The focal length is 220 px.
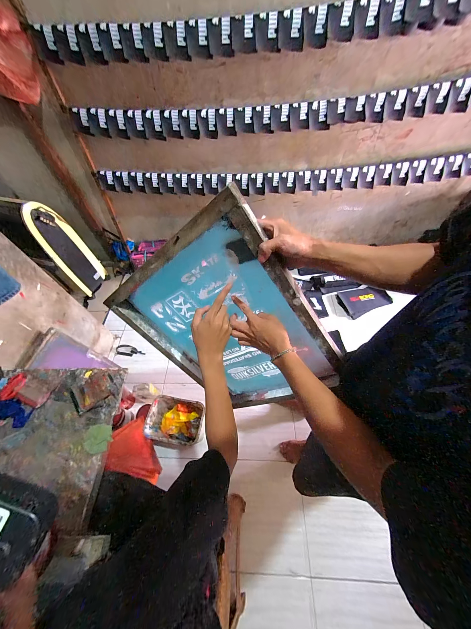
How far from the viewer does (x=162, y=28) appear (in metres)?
0.797

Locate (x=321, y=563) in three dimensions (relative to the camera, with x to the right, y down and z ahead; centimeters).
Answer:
(34.8, 100.6, 88.7)

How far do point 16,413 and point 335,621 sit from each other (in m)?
1.334

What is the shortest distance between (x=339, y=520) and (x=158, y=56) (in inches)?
82.36

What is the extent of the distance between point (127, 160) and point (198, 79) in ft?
1.867

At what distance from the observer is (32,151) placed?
4.075 ft

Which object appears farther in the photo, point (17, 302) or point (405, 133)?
point (405, 133)

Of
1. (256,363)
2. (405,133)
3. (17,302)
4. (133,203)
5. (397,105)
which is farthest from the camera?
(133,203)

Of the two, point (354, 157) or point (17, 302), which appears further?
point (354, 157)

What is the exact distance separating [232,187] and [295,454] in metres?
1.198

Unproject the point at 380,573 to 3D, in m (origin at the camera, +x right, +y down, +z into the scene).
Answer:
(0.554, 0.988, 0.837)

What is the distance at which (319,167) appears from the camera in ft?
4.310

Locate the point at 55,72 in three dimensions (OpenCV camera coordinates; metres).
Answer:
(-0.749, -1.007, 0.912)

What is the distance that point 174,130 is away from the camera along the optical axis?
109.5 centimetres

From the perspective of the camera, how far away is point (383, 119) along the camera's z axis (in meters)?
1.064

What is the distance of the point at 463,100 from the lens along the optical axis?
97.7 centimetres

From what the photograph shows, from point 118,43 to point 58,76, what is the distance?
12.52 inches

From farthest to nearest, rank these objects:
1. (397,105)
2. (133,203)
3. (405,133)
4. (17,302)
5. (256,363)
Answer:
1. (133,203)
2. (405,133)
3. (397,105)
4. (17,302)
5. (256,363)

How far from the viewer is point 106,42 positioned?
0.820 metres

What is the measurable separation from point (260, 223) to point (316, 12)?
106.2cm

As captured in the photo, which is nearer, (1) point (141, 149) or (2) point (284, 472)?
(2) point (284, 472)

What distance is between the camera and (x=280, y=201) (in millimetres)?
1527

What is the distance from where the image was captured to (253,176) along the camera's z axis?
1299mm
